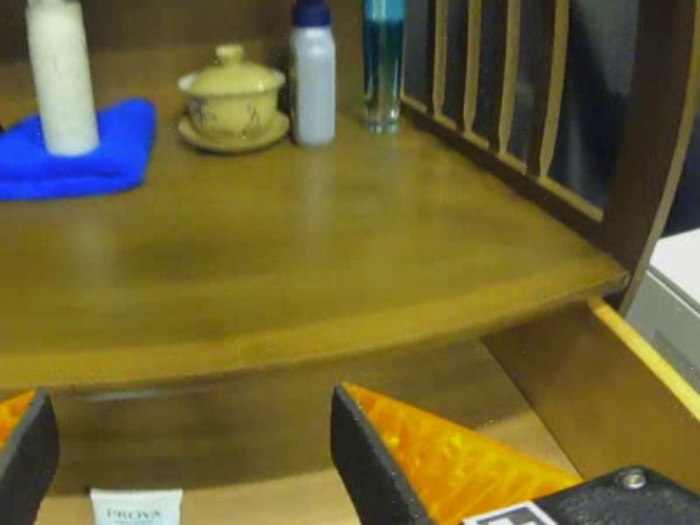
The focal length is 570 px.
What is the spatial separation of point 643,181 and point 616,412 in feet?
0.448

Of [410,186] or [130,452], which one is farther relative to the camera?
[410,186]

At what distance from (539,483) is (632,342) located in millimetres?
197

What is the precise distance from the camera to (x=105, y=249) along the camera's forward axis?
0.299m

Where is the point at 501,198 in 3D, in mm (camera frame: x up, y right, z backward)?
(44, 102, -371)

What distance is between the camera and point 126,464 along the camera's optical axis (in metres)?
0.295

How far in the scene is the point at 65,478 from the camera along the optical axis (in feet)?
0.913

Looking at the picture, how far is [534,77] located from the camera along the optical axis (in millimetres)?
380

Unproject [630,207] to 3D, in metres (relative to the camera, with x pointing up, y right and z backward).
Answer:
(0.025, 0.157, -0.289)

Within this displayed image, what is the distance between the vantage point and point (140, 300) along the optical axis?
0.863 ft

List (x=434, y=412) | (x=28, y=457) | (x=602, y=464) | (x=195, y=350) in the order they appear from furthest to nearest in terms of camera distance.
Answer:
1. (x=434, y=412)
2. (x=602, y=464)
3. (x=195, y=350)
4. (x=28, y=457)

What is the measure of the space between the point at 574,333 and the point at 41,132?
0.423 m

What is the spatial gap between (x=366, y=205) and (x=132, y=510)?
0.803 ft

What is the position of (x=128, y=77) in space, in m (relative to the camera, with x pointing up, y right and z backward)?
(0.190, -0.196, -0.464)

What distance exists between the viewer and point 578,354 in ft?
1.013

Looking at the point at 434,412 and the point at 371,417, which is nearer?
the point at 371,417

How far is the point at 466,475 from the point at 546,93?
0.299 m

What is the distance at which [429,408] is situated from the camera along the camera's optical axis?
351 mm

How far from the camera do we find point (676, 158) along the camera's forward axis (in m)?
0.254

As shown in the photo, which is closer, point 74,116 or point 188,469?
point 188,469

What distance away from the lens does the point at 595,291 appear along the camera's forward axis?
29.0 cm

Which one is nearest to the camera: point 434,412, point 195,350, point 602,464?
point 195,350

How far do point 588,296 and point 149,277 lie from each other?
0.230m
